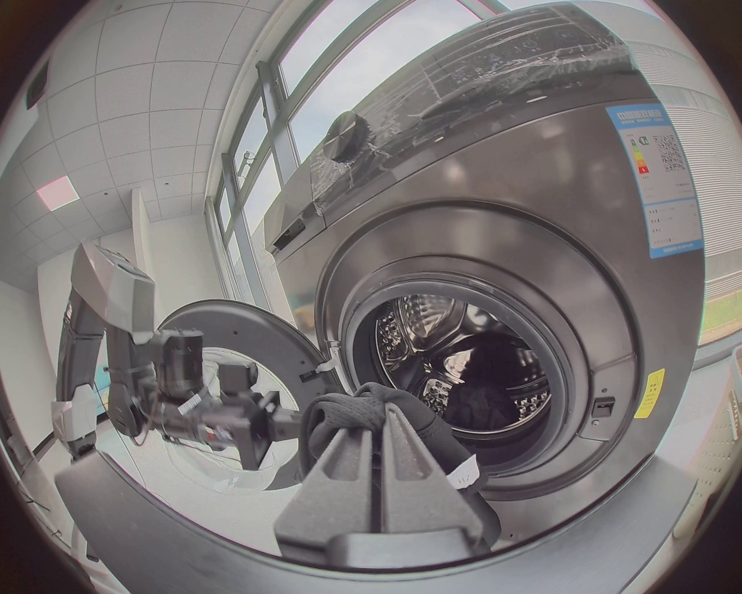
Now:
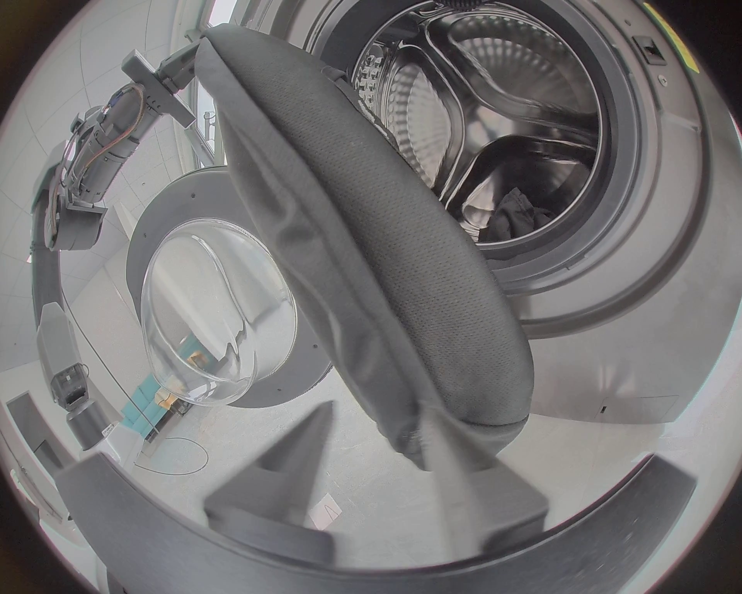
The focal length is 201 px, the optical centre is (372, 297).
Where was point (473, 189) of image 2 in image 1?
[456, 352]
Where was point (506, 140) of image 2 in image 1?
[492, 331]
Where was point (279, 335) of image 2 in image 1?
[284, 453]
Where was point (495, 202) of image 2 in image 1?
[471, 365]
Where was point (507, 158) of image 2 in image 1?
[489, 342]
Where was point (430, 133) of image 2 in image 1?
[436, 303]
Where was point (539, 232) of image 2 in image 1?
[485, 435]
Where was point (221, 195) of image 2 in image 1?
[262, 345]
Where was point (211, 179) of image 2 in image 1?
[255, 327]
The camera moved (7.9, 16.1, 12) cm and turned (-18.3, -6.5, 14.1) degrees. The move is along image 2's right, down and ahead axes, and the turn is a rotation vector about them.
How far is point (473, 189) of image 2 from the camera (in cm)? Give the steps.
Same point in image 1: (456, 352)
Lens distortion: too large to triangulate
Depth ≈ 38.8 cm
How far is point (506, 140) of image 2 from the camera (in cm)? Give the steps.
Same point in image 1: (492, 331)
Lens distortion: too large to triangulate
Depth ≈ 26.7 cm
